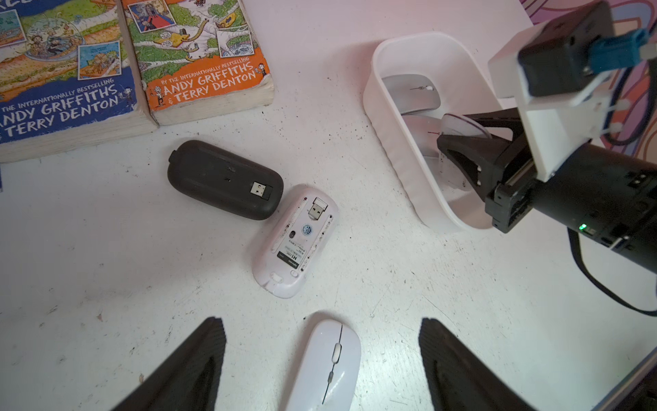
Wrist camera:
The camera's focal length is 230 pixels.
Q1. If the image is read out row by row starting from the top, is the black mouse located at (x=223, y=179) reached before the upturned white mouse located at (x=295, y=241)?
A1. yes

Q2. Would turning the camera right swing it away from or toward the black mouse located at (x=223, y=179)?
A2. away from

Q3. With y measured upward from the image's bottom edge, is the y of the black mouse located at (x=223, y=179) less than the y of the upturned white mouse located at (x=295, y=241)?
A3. no

